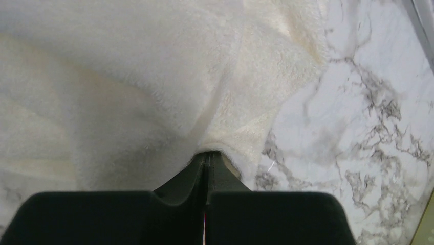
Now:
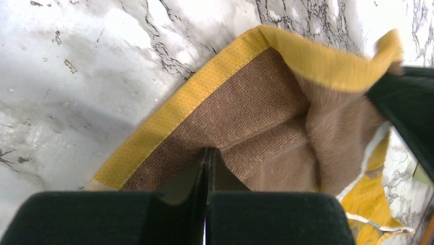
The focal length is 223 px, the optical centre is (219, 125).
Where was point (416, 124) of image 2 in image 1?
moved
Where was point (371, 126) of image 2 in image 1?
out of view
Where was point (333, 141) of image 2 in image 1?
out of view
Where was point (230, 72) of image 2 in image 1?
out of view
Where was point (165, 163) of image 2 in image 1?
out of view
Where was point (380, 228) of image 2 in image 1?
out of view
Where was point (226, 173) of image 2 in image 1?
on the gripper
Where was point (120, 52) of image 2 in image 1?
out of view
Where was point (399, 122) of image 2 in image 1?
moved
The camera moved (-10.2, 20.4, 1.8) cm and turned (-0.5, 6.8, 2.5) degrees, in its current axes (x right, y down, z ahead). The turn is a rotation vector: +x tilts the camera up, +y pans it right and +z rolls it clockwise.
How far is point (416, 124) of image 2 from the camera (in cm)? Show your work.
In image 1: it moved, so can't triangulate
Depth ≈ 12.1 cm
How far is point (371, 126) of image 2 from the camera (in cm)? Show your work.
In image 1: out of view, so can't triangulate
Depth ≈ 15.9 cm
